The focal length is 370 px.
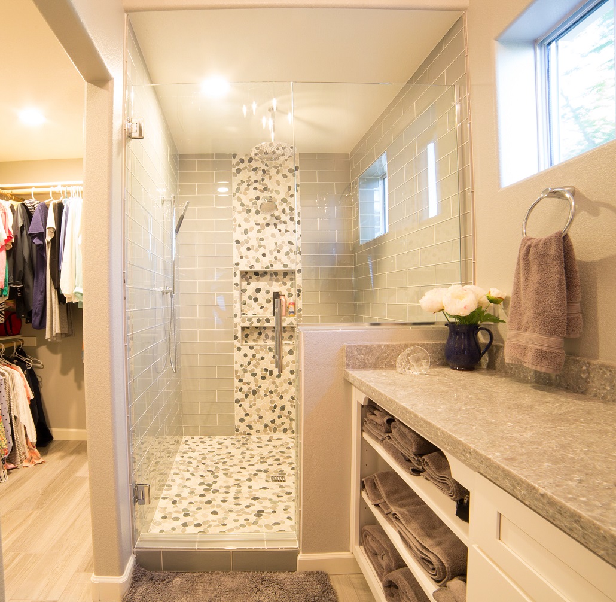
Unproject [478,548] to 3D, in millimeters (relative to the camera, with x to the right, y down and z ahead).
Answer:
(330, 480, 722)

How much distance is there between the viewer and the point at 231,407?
87.8 inches

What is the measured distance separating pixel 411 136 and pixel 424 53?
533 millimetres

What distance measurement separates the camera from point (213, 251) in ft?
6.68

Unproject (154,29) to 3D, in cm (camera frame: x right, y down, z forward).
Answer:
(-73, -129, 177)

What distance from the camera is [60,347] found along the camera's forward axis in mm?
3303

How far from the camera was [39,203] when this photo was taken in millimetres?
2807

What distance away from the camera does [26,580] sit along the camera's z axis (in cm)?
161

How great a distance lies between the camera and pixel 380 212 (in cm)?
186

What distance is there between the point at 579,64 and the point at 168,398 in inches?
92.7

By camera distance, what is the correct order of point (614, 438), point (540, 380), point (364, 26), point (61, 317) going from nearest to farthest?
point (614, 438), point (540, 380), point (364, 26), point (61, 317)

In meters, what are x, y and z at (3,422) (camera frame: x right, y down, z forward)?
(-2.13, 0.85, 2.61)

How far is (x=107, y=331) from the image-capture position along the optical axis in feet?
4.89

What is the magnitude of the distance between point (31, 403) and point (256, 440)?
6.84ft

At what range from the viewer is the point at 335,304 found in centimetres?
173

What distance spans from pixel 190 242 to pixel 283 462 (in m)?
1.47

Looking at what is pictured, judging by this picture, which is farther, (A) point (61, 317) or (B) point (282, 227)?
(A) point (61, 317)

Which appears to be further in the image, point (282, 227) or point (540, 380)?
point (282, 227)

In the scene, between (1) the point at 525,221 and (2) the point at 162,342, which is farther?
(2) the point at 162,342

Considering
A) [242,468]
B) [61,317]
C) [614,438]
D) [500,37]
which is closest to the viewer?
[614,438]

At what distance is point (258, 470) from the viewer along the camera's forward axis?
232 cm

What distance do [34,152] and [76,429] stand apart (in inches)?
94.0

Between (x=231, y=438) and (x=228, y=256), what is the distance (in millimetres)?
1116
